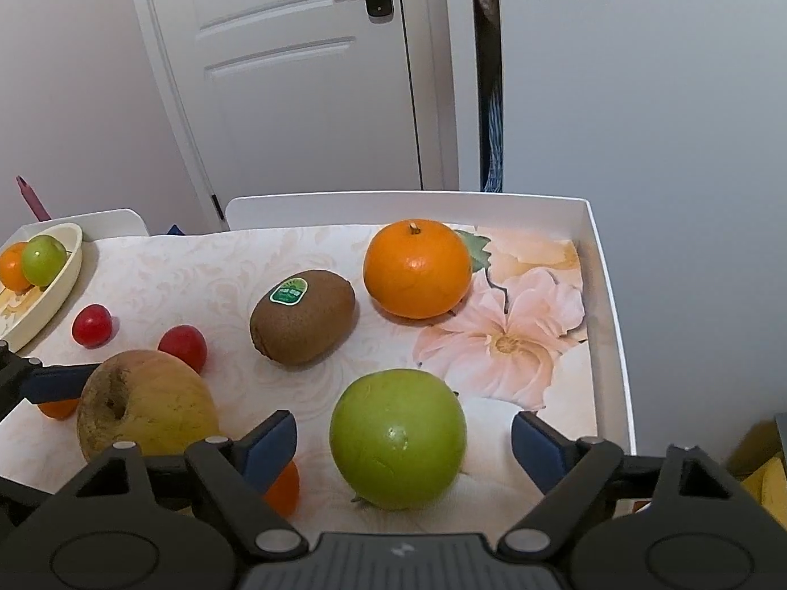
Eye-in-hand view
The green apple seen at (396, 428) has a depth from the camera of 14.4cm.
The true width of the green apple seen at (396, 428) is 5.1cm.
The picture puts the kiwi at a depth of 21.3cm.
